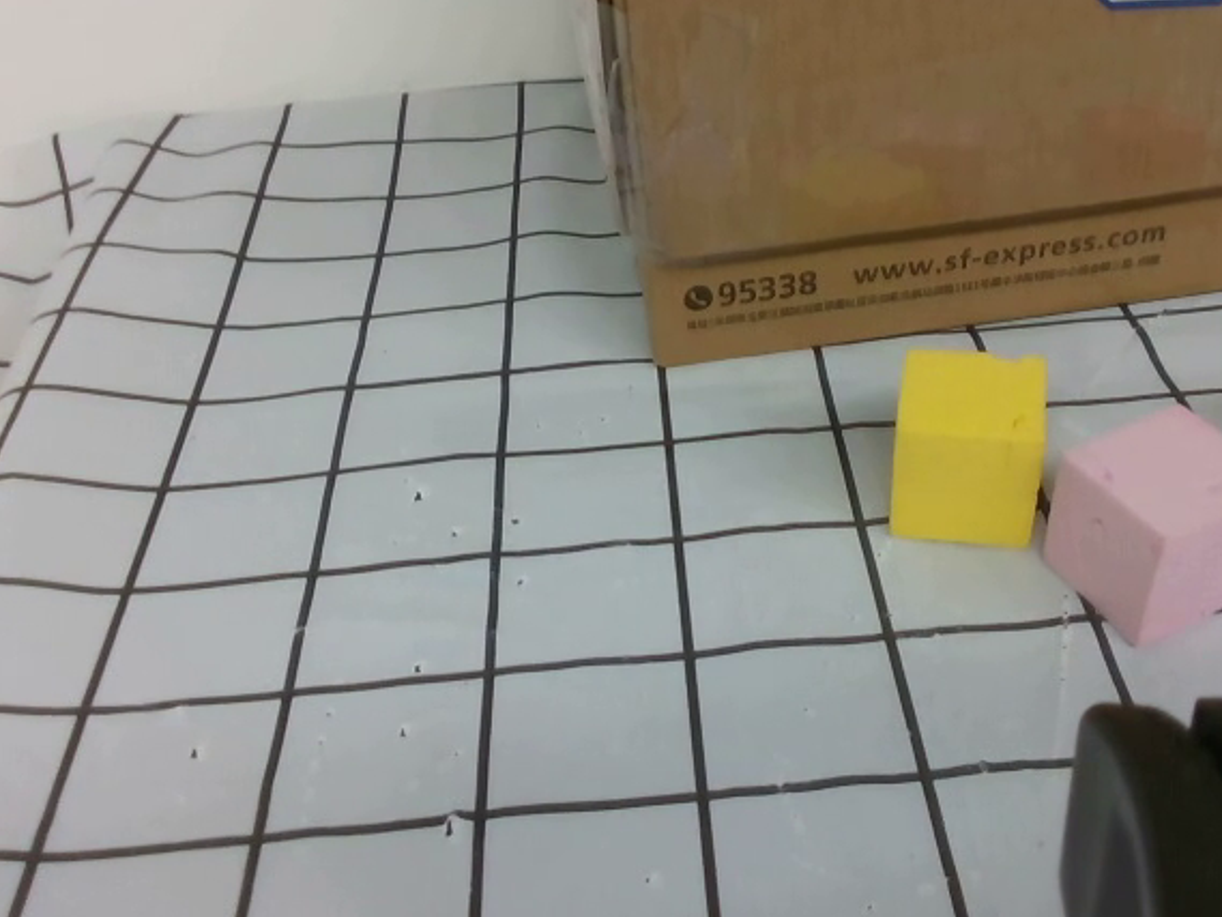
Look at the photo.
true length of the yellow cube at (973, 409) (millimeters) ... 49
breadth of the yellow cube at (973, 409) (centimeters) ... 3
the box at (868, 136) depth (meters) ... 0.36
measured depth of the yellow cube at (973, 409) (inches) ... 13
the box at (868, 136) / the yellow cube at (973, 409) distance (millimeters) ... 85
